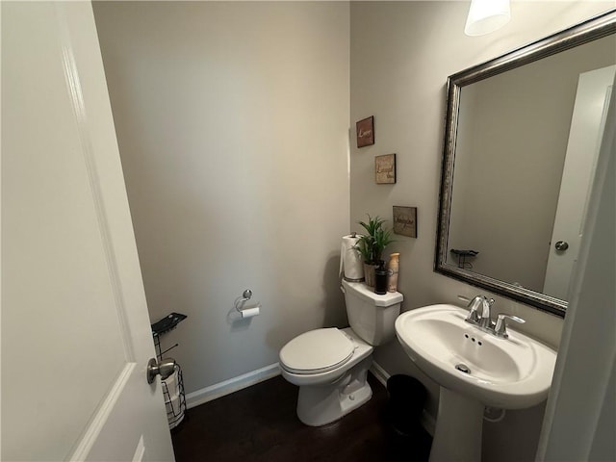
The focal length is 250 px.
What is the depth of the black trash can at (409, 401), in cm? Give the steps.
Edges: (407, 374), (407, 435)
Physical span ≈ 35.2 cm
Apparent span = 435 − 374 = 61 px
Distance from the camera = focal length × physical span ÷ apparent span = 250 × 35.2 ÷ 61 = 144.3 cm
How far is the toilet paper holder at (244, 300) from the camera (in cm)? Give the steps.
Edges: (244, 290), (256, 315)
Physical span ≈ 19.0 cm
Apparent span = √((256 − 244)² + (315 − 290)²) = 28 px
Distance from the camera = focal length × physical span ÷ apparent span = 250 × 19.0 ÷ 28 = 169.6 cm
